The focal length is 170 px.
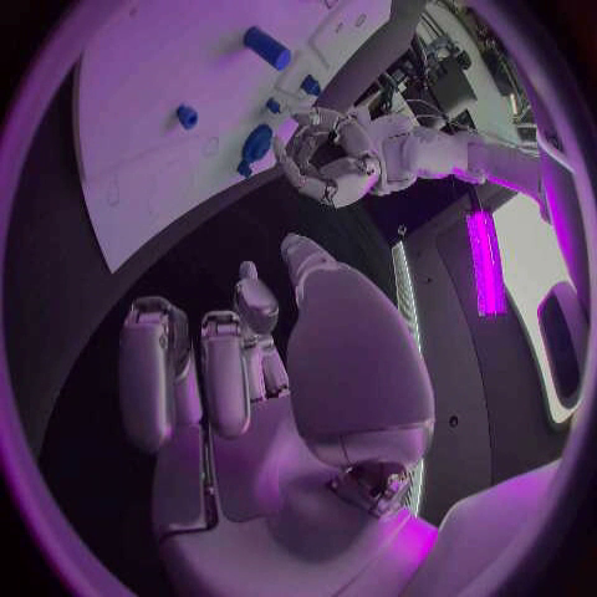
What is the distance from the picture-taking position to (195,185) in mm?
184

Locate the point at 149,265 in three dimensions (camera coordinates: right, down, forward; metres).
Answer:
(-0.237, -0.043, 0.214)

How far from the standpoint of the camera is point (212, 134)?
0.459 ft

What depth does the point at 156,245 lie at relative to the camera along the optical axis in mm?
206

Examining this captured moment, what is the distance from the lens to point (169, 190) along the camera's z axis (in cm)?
14.5

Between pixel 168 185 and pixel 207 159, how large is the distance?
0.057m

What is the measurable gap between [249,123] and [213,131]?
6.5 cm

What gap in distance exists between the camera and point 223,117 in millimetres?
131

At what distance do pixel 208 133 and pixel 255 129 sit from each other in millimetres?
93

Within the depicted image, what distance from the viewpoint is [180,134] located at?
0.341 feet

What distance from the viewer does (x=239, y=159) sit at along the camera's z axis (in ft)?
0.757

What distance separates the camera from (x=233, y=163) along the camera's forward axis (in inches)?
8.85

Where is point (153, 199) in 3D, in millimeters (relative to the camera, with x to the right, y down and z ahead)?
(-149, -83, 129)

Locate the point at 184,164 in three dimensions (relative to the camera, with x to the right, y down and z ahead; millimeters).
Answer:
(-119, -116, 138)

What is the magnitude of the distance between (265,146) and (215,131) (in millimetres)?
112

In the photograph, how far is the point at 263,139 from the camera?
0.712 ft

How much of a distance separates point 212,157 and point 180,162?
5.2 centimetres
